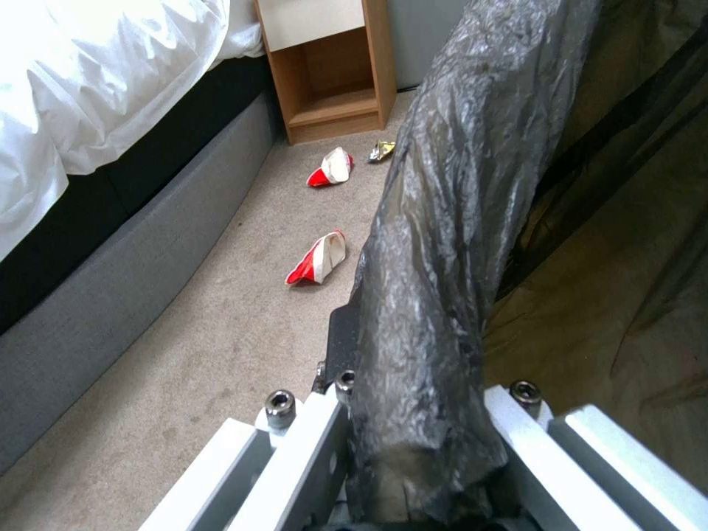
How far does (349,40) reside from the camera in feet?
4.26

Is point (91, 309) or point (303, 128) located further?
point (303, 128)

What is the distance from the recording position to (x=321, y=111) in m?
1.28

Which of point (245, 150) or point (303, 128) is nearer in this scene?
point (245, 150)

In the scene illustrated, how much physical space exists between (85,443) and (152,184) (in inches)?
15.83

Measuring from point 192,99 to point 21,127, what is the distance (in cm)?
41.9

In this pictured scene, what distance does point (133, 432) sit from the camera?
23.71 inches

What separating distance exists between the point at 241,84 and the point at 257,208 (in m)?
0.28

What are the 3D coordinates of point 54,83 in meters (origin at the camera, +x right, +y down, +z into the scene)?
(-0.474, -0.221, 0.563)

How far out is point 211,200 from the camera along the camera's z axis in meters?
0.90

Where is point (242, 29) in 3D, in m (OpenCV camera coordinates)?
(-0.328, -0.532, 1.054)

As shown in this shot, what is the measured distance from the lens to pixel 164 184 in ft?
2.65

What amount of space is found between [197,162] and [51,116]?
332mm

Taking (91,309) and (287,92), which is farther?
(287,92)

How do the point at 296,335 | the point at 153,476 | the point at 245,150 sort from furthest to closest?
1. the point at 245,150
2. the point at 296,335
3. the point at 153,476

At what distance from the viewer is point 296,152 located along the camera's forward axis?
4.038ft

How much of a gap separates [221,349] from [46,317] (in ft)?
0.95

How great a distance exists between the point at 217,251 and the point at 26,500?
19.77 inches

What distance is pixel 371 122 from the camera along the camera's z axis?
1.24 meters

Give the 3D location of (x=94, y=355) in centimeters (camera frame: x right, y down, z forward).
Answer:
(-50.4, 12.6, 69.4)

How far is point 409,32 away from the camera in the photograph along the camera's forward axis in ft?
4.25

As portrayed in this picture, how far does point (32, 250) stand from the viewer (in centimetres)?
58.7

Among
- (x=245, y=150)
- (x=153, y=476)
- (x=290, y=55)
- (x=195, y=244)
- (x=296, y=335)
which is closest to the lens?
(x=153, y=476)
